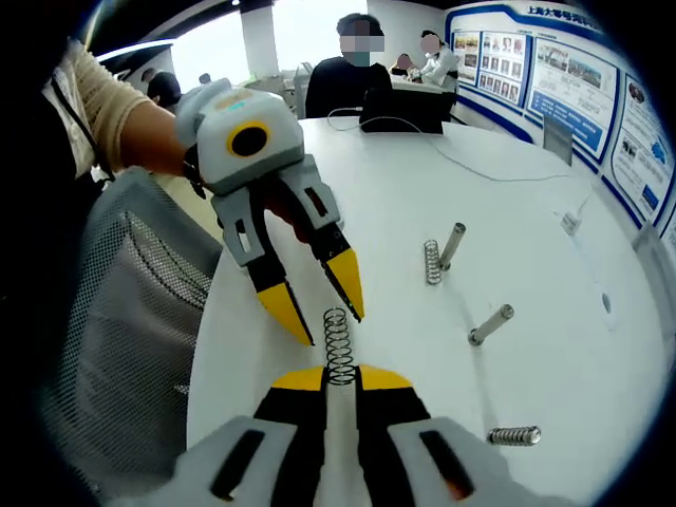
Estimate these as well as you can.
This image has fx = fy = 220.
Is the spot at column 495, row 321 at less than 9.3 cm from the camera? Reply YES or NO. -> NO
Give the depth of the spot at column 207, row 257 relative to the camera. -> about 0.238 m
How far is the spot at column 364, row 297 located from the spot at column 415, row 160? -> about 0.307 m
